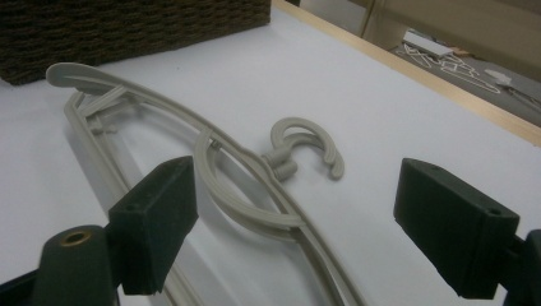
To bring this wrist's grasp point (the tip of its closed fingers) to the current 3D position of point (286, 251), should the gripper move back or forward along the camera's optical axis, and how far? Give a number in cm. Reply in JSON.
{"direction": "forward", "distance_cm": 8.7}

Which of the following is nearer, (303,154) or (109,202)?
(109,202)

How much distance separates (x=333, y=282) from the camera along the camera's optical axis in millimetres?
174

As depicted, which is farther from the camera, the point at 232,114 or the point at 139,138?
the point at 232,114

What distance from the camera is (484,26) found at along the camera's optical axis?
51.73 inches

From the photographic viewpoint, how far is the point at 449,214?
75 millimetres

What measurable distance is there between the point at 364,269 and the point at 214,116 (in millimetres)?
203

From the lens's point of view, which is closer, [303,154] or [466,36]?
[303,154]

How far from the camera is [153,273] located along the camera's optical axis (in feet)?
0.22

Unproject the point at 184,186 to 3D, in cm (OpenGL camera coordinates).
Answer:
(-2.7, -1.0, -8.7)

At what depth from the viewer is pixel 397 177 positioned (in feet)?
0.86

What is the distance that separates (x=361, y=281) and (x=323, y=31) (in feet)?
1.54

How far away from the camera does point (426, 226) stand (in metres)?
0.08

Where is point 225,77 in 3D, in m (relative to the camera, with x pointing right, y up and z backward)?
(-0.056, 0.098, -0.353)

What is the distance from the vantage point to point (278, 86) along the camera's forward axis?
13.82 inches

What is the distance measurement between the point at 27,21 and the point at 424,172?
0.37 meters

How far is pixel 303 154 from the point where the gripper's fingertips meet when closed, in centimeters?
16.0

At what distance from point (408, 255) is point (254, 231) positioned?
11.9cm

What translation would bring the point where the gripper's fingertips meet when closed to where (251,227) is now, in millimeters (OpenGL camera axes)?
(-21, -43, -80)

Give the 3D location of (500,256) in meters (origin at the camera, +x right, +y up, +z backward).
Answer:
(0.057, -0.025, -0.067)

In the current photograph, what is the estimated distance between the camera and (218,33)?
0.42 meters

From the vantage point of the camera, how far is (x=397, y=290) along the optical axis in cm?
18.8

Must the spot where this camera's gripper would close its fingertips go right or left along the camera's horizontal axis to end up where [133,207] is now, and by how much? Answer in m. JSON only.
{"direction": "left", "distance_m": 0.042}

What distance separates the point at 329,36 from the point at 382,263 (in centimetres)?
39.7

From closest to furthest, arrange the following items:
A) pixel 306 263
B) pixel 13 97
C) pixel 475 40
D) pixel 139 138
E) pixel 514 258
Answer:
pixel 514 258, pixel 306 263, pixel 139 138, pixel 13 97, pixel 475 40

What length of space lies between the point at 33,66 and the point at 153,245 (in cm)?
34.2

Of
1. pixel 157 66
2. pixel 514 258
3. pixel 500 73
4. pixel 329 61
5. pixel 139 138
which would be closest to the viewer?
pixel 514 258
